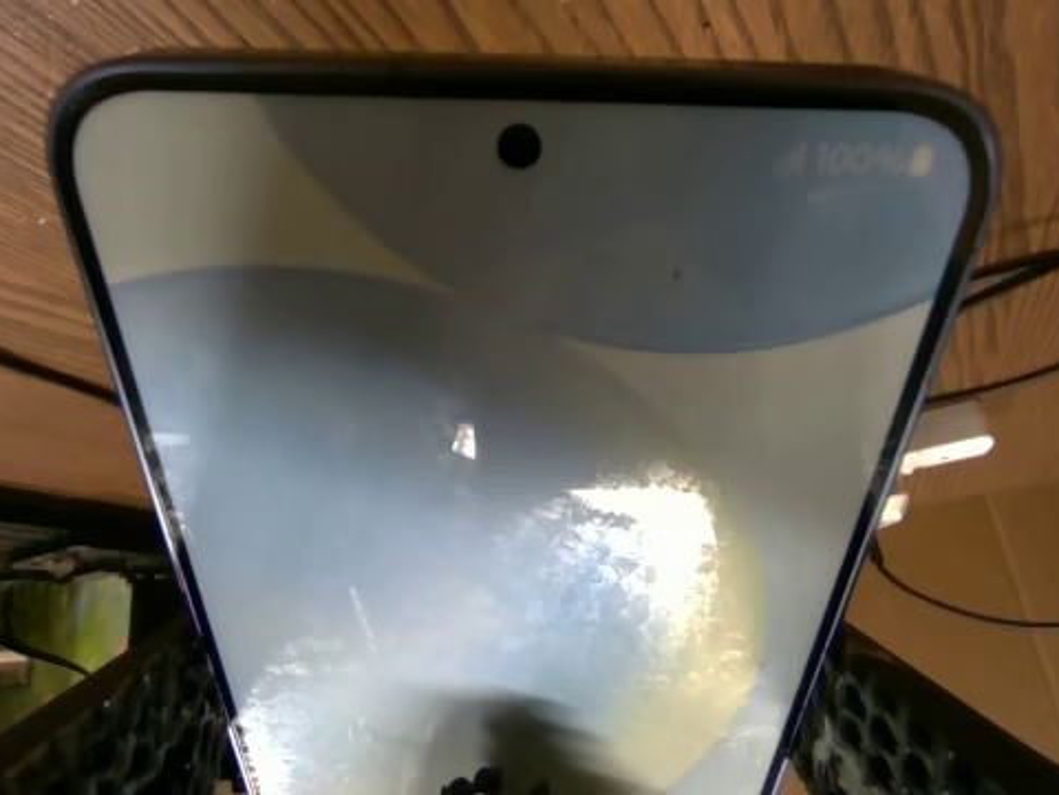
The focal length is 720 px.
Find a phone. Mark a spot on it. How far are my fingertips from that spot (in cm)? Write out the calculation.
Where the fingertips would meet: pixel (520, 653), depth ≈ 9.5 cm
Phone: pixel (528, 308), depth ≈ 6.6 cm
Forward = object depth - fingertip depth = 6.6 - 9.5 = -2.9 cm
Right of the fingertips ≈ 0.1 cm
Down from the fingertips ≈ -4.2 cm
Distance = √(forward² + right² + down²) = √((-2.9)² + 0.1² + (-4.2)²) = 5.1 cm
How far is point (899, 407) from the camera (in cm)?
7.0
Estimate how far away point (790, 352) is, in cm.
6.7
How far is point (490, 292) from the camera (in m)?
0.066
